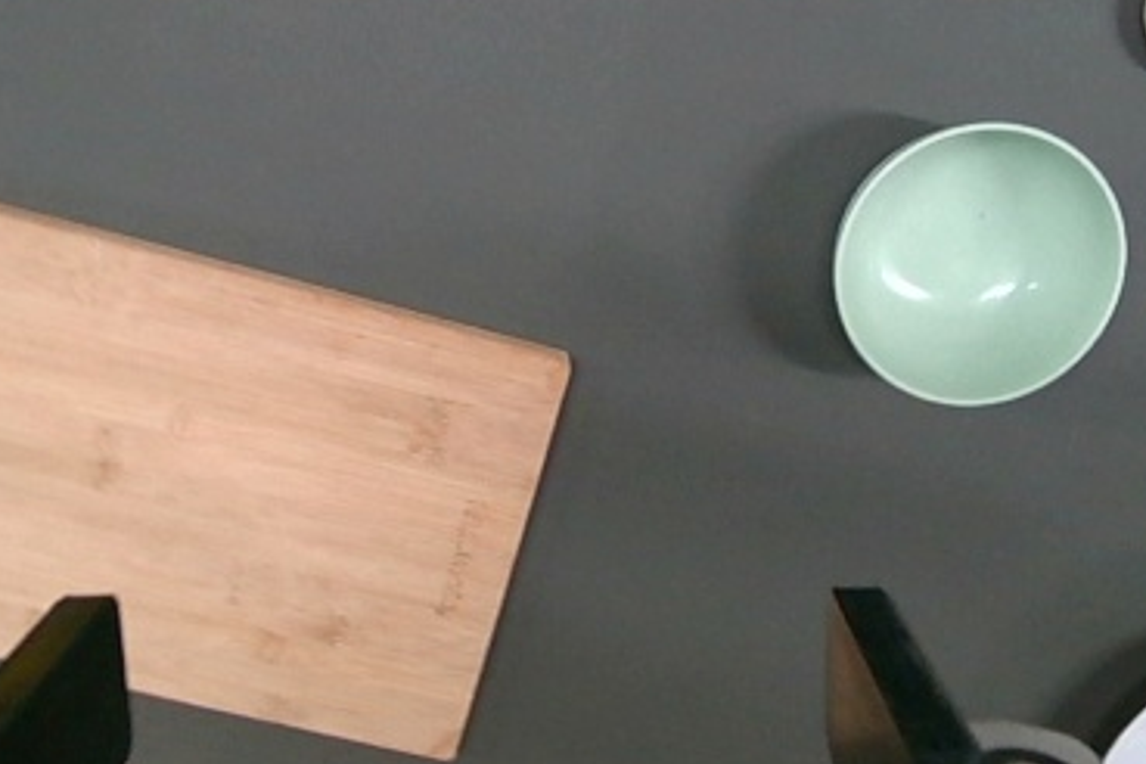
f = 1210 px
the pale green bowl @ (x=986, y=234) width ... 5.1 inches
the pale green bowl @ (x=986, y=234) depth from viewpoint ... 23.2 inches
